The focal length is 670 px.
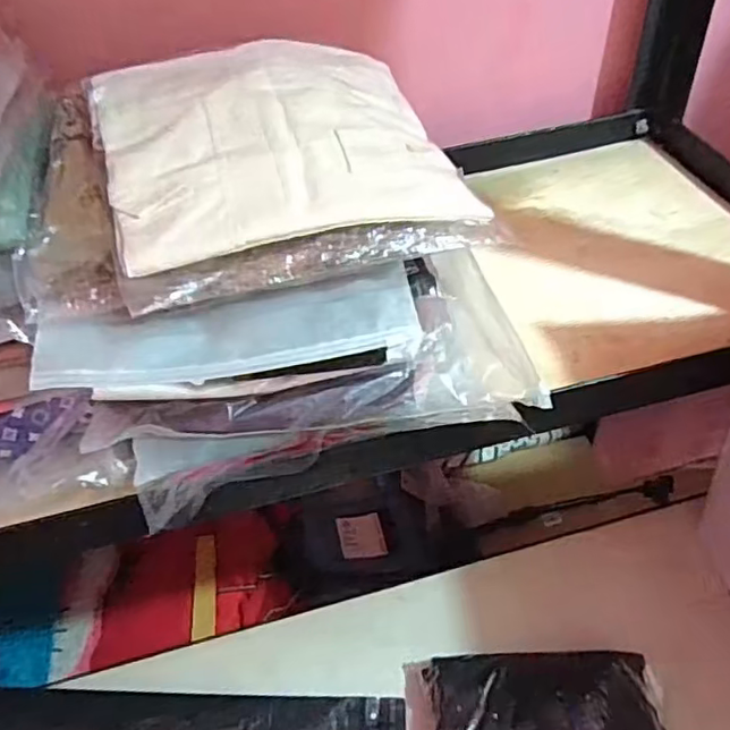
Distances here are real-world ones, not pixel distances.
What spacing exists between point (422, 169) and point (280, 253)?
0.13 meters

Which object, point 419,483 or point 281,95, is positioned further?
point 419,483

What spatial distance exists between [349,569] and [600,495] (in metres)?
0.46

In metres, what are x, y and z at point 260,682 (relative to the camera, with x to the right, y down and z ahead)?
(-0.090, 0.274, 0.579)

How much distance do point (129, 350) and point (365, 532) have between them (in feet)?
2.62

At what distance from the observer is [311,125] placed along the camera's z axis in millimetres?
483

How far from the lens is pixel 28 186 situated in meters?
0.48

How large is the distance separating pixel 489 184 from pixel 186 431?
0.46m

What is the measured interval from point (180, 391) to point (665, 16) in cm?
65.8

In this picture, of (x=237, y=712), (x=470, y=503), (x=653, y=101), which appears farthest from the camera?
(x=470, y=503)

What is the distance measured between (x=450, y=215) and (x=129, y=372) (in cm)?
22.8

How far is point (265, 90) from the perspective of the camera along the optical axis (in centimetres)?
50.1

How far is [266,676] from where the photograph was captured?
1.917 feet

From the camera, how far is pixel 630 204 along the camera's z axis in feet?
2.42

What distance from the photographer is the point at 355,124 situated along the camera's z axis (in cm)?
49.4

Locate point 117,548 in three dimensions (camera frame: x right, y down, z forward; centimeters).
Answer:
(-39.1, 28.9, 105.9)

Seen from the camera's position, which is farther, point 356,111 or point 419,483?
point 419,483

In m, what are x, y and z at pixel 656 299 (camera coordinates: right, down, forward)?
(0.277, -0.062, 0.637)

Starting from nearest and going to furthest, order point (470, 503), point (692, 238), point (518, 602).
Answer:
point (518, 602) < point (692, 238) < point (470, 503)

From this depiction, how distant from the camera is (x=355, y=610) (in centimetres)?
64.0

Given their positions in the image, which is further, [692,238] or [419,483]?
[419,483]

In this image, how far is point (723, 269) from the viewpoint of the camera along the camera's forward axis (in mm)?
653

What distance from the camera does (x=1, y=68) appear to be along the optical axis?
0.52 meters
